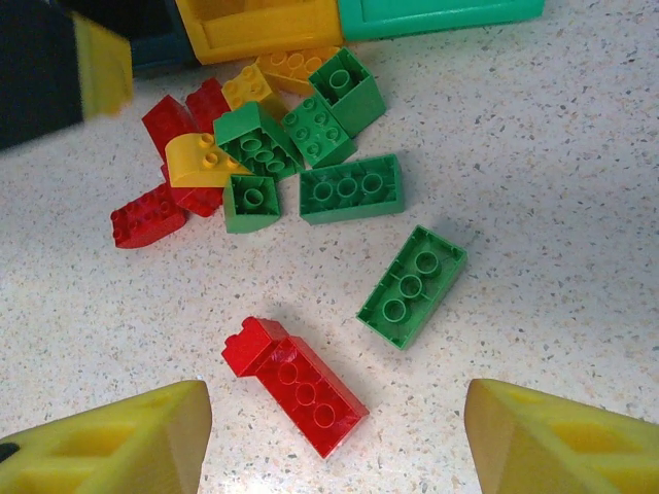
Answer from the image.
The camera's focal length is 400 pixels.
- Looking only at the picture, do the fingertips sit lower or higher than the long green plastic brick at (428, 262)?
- lower
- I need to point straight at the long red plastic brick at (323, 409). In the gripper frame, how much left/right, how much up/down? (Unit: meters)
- left: 0.006 m; down: 0.107 m
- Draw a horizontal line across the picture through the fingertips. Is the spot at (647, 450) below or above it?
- below
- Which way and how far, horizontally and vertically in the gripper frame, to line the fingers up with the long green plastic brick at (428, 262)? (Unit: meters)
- right: 0.055 m; down: 0.037 m
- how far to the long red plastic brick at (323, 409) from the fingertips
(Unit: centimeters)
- 14.3 cm
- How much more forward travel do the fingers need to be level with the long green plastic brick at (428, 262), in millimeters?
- 139 mm
